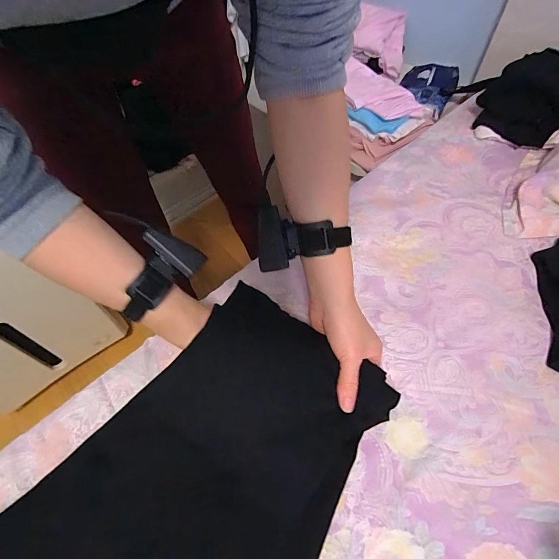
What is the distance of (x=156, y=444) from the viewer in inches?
15.35

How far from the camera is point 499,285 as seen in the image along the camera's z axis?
19.21 inches

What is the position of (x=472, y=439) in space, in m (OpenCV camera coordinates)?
(0.213, 0.176, 0.385)

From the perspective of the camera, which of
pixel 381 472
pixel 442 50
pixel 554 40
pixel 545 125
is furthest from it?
pixel 442 50

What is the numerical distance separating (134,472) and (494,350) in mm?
442

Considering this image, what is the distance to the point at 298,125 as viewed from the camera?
0.340 m

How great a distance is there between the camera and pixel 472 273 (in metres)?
0.495

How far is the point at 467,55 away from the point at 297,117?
29.32 inches

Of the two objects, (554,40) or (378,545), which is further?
(554,40)

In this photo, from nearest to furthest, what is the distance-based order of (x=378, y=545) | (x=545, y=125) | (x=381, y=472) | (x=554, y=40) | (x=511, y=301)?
(x=378, y=545) < (x=381, y=472) < (x=511, y=301) < (x=545, y=125) < (x=554, y=40)

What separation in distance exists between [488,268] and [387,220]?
0.520 feet

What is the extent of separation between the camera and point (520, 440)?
0.378 metres

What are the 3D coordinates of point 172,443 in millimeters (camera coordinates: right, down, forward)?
(-119, 184, 392)

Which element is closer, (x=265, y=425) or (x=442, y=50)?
(x=265, y=425)

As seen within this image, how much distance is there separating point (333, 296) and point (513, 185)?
0.425 meters

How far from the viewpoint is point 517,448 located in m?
0.375

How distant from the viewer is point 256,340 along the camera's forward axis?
40.3 cm

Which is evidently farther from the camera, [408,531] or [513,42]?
[513,42]

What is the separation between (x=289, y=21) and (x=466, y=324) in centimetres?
39.5

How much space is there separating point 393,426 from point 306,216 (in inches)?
10.04

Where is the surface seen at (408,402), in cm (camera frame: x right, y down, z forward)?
(15.0, 14.4, 40.9)

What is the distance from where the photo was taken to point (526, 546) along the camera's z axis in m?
0.334

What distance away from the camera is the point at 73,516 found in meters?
0.344
